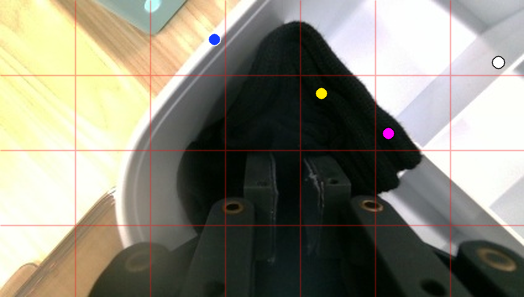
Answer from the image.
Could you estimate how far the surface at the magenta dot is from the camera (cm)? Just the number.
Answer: 7.1
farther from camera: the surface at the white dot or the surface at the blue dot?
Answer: surface at the white dot
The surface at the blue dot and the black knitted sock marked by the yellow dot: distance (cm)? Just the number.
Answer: 3.4
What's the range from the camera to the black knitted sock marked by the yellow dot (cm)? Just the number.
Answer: 7.9
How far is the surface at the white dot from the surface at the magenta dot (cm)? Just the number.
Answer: 5.4
